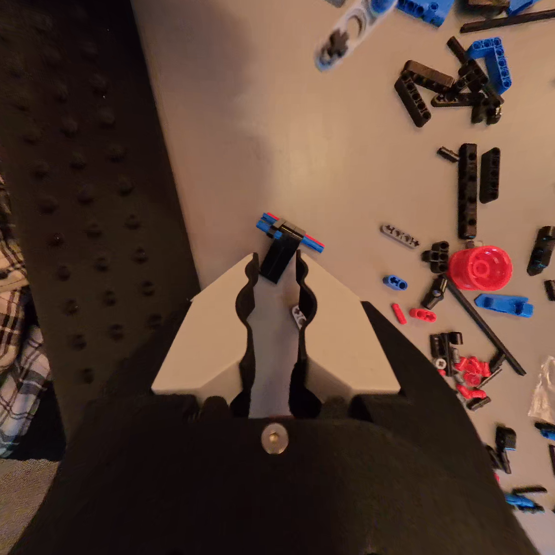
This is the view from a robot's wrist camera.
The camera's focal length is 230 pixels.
Question: Tell me the distance from the viewpoint to pixel (x=57, y=39). Roughly is fine. Reply in plain English.
Answer: Pixel (x=57, y=39) is at a depth of 15 centimeters.

Question: Report the depth value at the black beam at (x=277, y=258). Roughly is fine. Reply in plain English.
Answer: Seen from the camera, the black beam at (x=277, y=258) lies at a depth of 16 centimeters.

Question: Please compare pixel (x=303, y=39) and pixel (x=125, y=358) and say which is nearer to the camera. Reply in plain English.
Answer: Comparing how far pixel (x=303, y=39) and pixel (x=125, y=358) are from the camera, the nearer is pixel (x=125, y=358).

Question: Camera-to-pixel (x=363, y=212) range? Roughly is fine. Reply in plain English.
Answer: From where the picture was taken, pixel (x=363, y=212) is about 17 centimeters away.

Question: Is the distance from the camera to pixel (x=539, y=429) smaller than the distance from the camera to pixel (x=342, y=383)? Yes or no?
Answer: No.

Question: what depth is the bench at (x=270, y=135) at
Roughly is fine. Reply in plain English.
Answer: The bench at (x=270, y=135) sits 17 centimeters from the camera.

Question: Find the depth of pixel (x=480, y=236). Roughly is fine. Reply in plain English.
Answer: The distance between the lens and pixel (x=480, y=236) is 18 centimeters.

